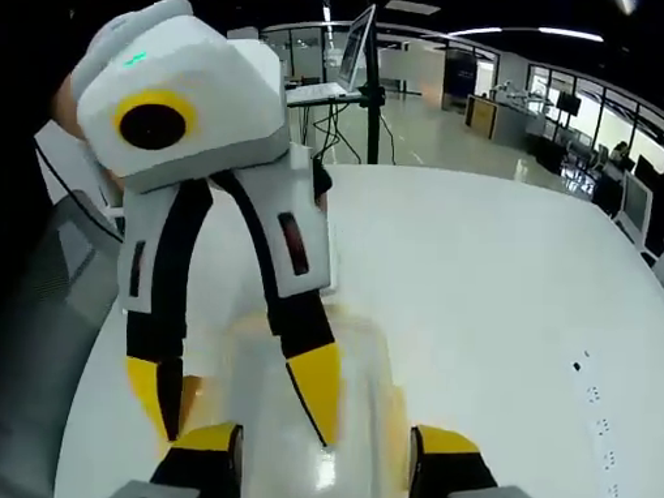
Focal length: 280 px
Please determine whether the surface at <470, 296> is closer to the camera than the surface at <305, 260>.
no
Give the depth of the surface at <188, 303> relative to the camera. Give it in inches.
About 11.1 in.
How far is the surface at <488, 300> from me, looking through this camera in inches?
Close to 11.1 in.
